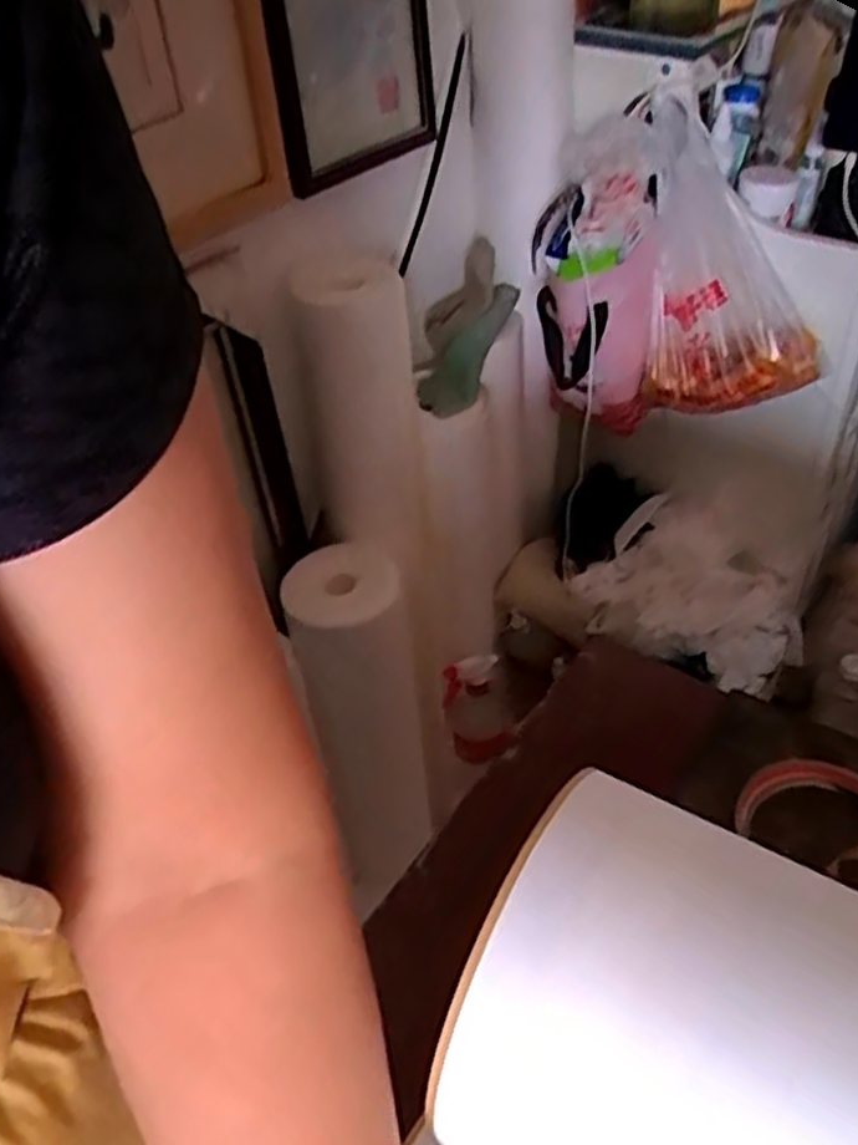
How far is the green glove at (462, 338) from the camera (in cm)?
115.6
